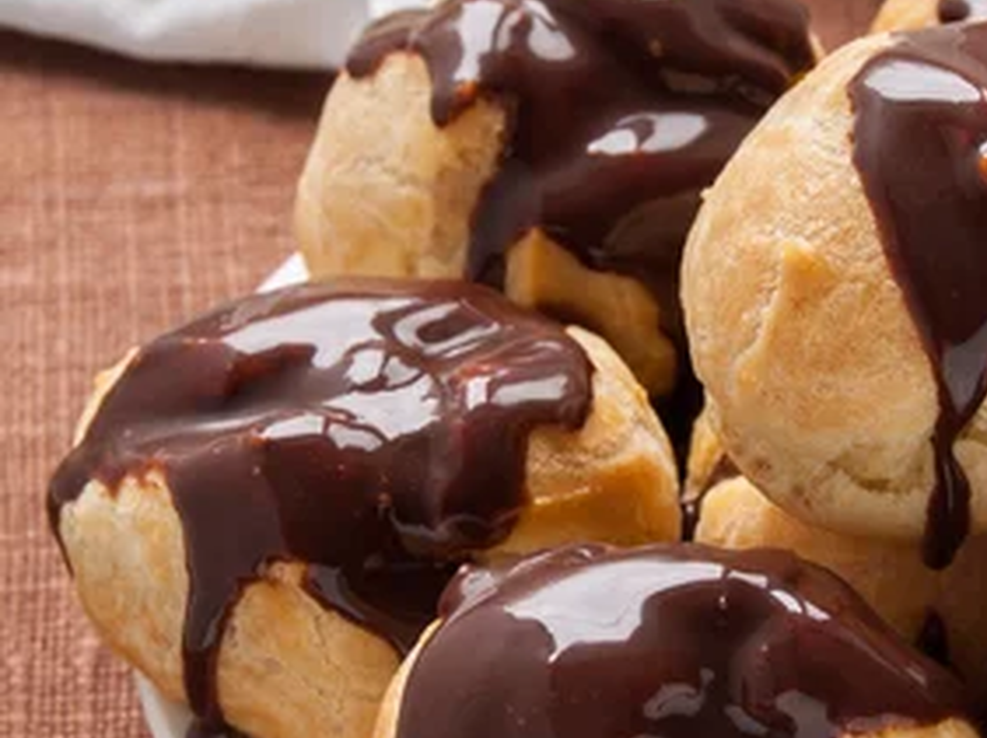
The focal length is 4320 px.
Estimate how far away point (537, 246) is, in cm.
44.8
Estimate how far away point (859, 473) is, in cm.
40.3
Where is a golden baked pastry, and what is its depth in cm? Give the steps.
Pixel: (337, 498)
Opposite edges: (85, 610), (624, 372)
Span in the image = √((624 − 85)² + (610 − 372)²) = 589 px
Physical span ≈ 5.7 cm
Depth = focal length × physical span ÷ span in the image = 4320 × 5.7 ÷ 589 = 41.8 cm
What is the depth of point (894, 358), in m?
0.40
